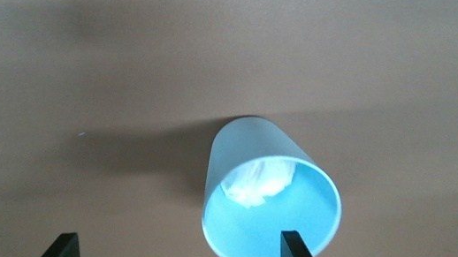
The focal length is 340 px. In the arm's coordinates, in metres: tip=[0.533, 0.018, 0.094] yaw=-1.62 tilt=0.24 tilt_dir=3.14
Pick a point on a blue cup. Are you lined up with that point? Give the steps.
Blue cup: at (267, 189)
Where the gripper would land: (186, 146)
Gap right in the picture ≈ 0.057 m
Gap up in the picture ≈ -0.023 m
Picture right, in the arm's axes = (cos(yaw), sin(yaw)) = (cos(-1.62), sin(-1.62)) = (-0.049, -0.999)
Picture up, in the arm's axes = (-sin(yaw), cos(yaw)) = (0.999, -0.049)
Move = gap right × picture right + gap up × picture up = 0.057 × (-0.049, -0.999) + (-0.023) × (0.999, -0.049) = (-0.026, -0.056) m
Target = tip + move = (0.533, 0.018) + (-0.026, -0.056) = (0.507, -0.038) m
Length of the move = √((-0.026)² + (-0.056)²) = 0.062 m
Lined up (within 0.02 m)? 0.062 ≥ 0.02, so no
